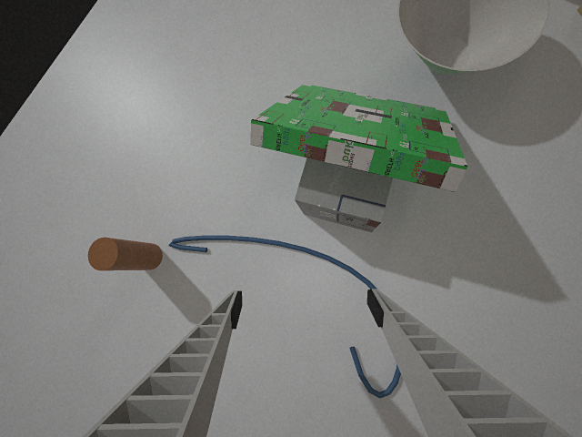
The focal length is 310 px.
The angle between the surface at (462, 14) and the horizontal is 58°.
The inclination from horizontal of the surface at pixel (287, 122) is 46°.
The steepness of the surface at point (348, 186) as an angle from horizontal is 0°.
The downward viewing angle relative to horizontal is 77°.
